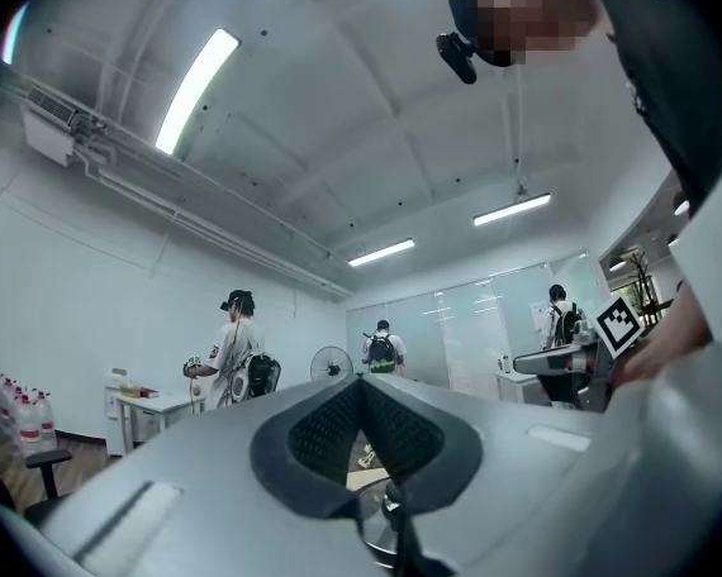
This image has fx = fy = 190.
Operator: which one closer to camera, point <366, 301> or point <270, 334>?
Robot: point <270, 334>
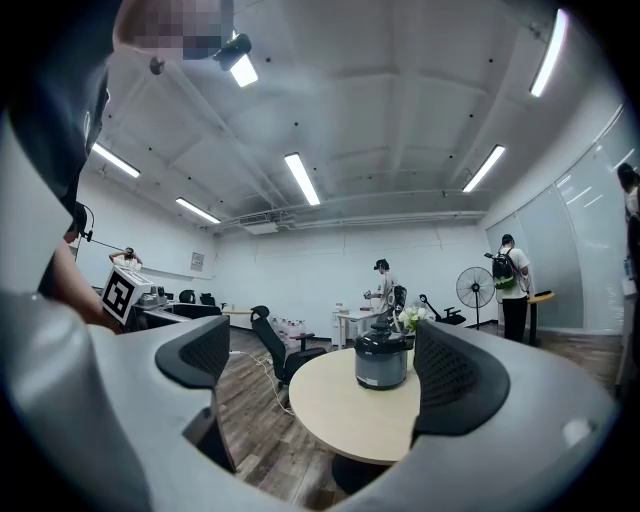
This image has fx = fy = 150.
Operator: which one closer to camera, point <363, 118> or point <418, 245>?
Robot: point <363, 118>
